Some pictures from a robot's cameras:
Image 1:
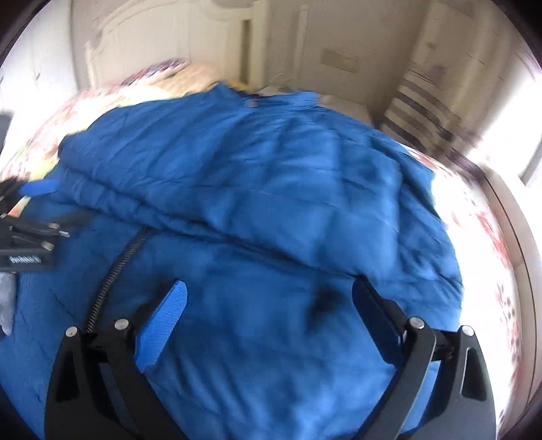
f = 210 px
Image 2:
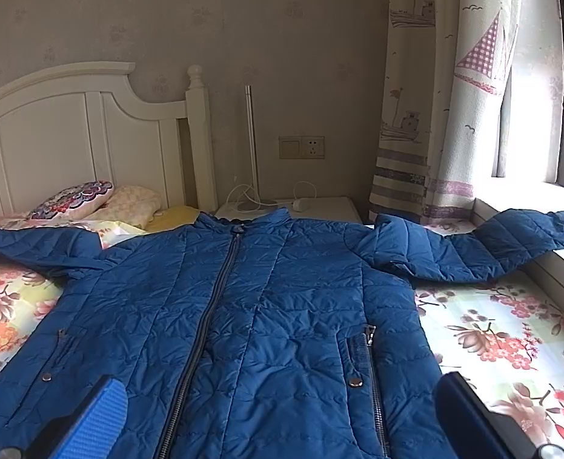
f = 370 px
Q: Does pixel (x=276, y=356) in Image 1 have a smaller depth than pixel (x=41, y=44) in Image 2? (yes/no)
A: yes
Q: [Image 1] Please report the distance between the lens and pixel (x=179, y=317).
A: 9.9 centimetres
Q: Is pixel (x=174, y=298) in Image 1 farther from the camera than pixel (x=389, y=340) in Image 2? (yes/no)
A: no
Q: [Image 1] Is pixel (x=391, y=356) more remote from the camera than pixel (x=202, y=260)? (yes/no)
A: no
